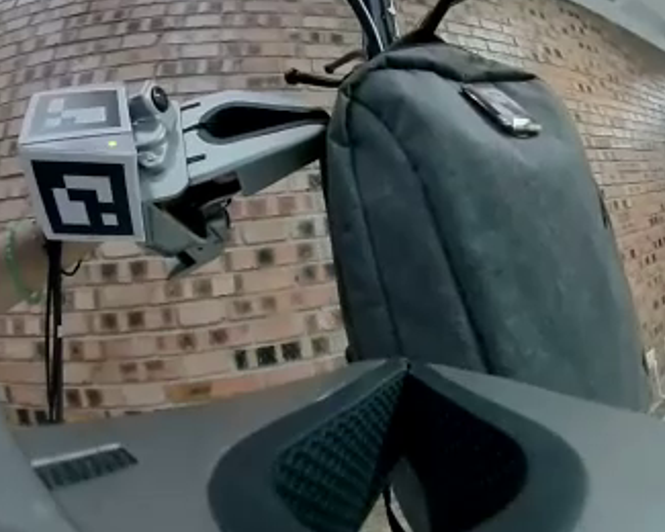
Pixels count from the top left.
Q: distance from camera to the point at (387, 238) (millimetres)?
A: 164 mm
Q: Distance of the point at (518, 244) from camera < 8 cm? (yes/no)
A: no
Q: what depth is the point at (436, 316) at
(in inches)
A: 5.9 in
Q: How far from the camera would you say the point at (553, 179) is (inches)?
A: 6.2 in
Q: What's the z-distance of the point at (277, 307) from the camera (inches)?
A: 30.1 in
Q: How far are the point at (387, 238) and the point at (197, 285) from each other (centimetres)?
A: 67.8 cm
